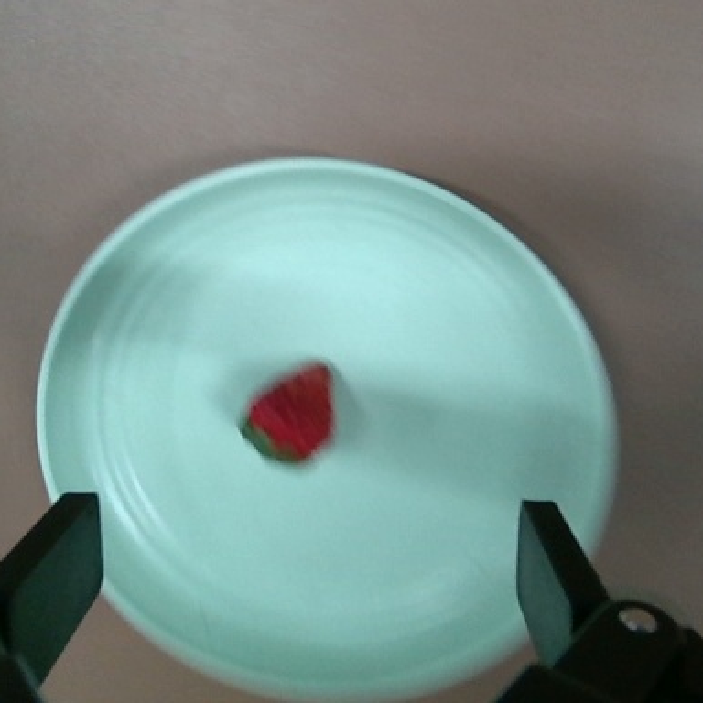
Query: Measure the width of the red strawberry from the image. In inches, please. Return JSON.
Result: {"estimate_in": 1.4}
Query: Find the depth of the pale green plate. In inches, please. Return JSON.
Result: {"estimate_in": 10.8}
